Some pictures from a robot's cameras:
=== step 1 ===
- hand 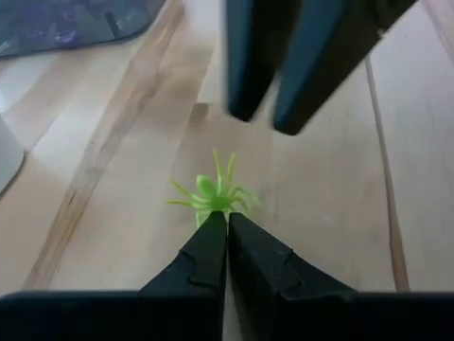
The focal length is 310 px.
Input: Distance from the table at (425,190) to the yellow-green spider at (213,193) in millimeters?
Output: 74 mm
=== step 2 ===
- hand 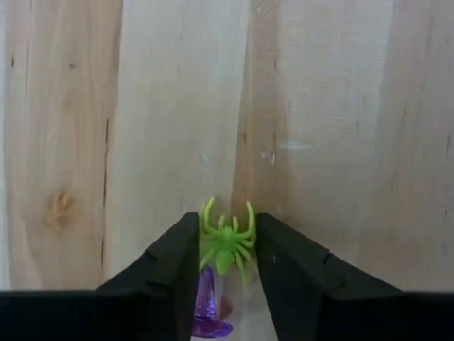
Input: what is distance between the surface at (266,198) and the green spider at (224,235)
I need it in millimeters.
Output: 19 mm
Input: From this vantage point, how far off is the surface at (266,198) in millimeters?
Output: 108 mm
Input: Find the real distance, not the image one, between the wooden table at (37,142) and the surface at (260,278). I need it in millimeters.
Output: 94 mm
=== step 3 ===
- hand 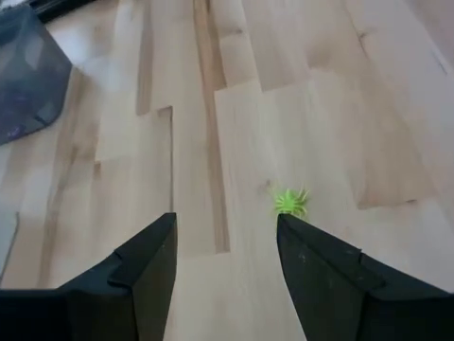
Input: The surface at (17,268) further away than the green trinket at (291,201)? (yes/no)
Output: yes
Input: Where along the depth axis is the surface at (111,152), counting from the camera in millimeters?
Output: 296 mm
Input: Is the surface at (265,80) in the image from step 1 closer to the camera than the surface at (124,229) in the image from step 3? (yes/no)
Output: yes
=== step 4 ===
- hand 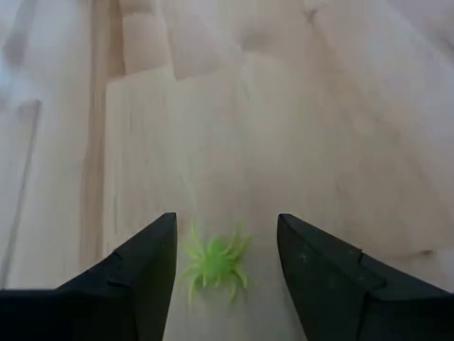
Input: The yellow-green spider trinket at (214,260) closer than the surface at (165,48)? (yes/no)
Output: yes
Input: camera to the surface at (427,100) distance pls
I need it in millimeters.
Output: 146 mm
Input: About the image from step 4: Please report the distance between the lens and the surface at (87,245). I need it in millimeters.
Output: 126 mm
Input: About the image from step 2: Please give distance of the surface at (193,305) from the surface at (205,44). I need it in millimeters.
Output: 82 mm
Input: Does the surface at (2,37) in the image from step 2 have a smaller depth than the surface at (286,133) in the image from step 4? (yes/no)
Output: yes
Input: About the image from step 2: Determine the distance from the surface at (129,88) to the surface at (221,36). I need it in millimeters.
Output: 36 mm
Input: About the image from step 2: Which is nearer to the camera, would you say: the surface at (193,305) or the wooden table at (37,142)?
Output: the surface at (193,305)
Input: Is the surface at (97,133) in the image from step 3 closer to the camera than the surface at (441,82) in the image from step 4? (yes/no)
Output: no
